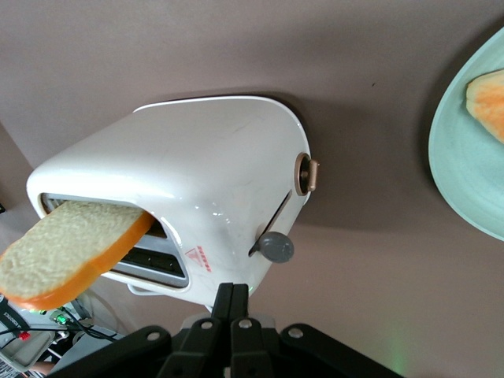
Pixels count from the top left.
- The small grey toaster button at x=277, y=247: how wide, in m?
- 0.025 m
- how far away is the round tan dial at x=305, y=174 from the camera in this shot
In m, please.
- 0.275 m
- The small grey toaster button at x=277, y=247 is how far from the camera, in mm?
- 198 mm
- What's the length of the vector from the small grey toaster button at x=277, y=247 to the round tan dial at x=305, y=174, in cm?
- 9.7 cm
